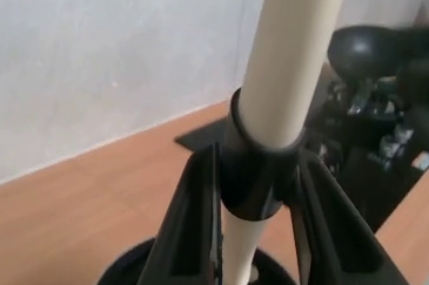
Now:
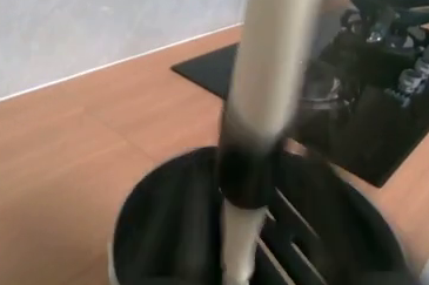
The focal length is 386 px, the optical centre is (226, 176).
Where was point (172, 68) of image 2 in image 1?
[175, 140]
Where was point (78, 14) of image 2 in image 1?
[92, 97]
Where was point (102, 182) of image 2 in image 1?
[113, 249]
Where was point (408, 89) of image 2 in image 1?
[388, 154]
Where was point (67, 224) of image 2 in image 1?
out of view
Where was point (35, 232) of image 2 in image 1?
out of view
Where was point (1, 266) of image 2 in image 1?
out of view
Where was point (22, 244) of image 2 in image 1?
out of view
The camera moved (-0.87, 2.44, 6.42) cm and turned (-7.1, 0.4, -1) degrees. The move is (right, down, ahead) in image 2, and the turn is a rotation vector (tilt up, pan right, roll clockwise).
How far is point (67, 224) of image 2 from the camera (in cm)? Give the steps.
In image 1: out of view, so can't triangulate
Depth by eye ≈ 42.3 cm
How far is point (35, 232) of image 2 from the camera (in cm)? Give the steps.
In image 1: out of view, so can't triangulate
Depth by eye ≈ 40.9 cm
